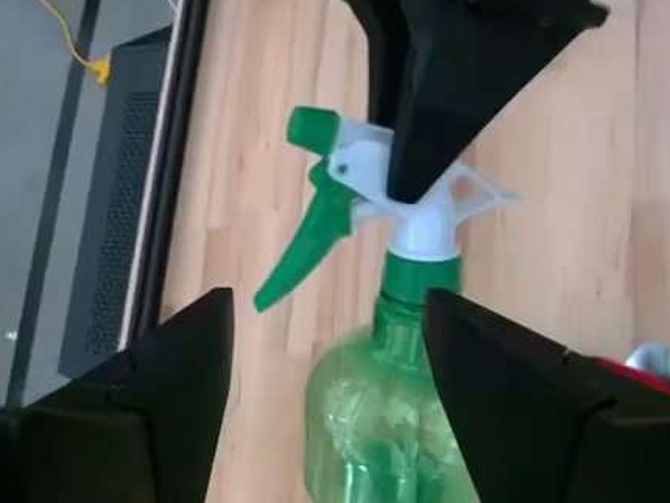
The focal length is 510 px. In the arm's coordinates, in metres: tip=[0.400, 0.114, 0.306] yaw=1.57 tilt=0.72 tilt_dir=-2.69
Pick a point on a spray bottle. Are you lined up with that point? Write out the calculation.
Spray bottle: at (384, 394)
Going straight down, the gripper lands at: (399, 340)
Offset right in the picture ≈ -0.007 m
Offset up in the picture ≈ -0.020 m
Picture right, in the arm's axes = (cos(yaw), sin(yaw)) = (cos(1.57), sin(1.57)) = (0.001, 1.000)
Picture up, in the arm's axes = (-sin(yaw), cos(yaw)) = (-1.000, 0.001)
Move = offset right × picture right + offset up × picture up = -0.007 × (0.001, 1.000) + (-0.020) × (-1.000, 0.001) = (0.020, -0.007) m
New position = tip + move = (0.400, 0.114) + (0.020, -0.007) = (0.420, 0.107) m
Distance to move = √(0.020² + (-0.007)²) = 0.021 m
Lined up (within 0.02 m)? 0.021 ≥ 0.02, so no
